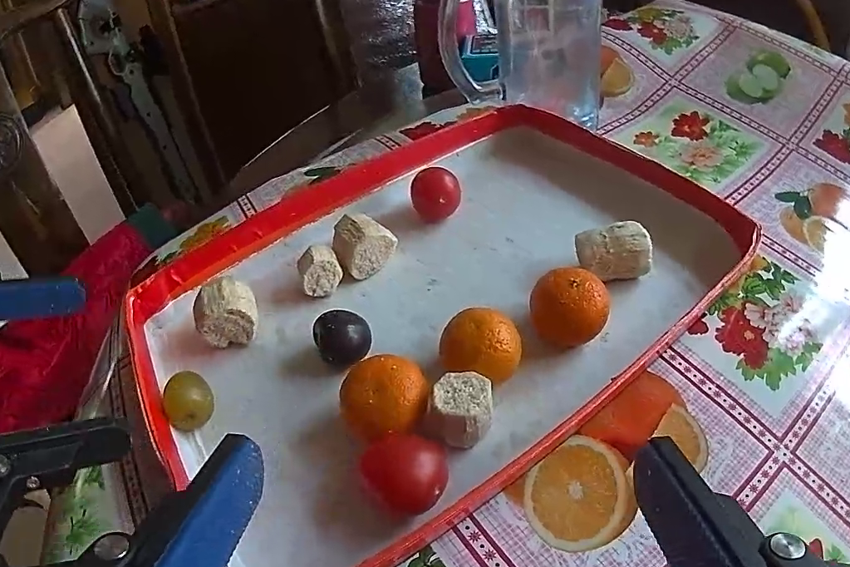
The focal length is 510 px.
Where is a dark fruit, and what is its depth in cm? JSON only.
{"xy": [341, 332], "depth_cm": 22.5}
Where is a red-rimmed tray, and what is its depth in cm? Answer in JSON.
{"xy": [540, 179], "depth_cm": 32.7}
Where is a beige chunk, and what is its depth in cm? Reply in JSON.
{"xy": [226, 307], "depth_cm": 23.2}
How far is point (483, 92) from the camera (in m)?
0.360
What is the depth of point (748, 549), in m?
0.067
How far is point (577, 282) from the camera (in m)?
0.217
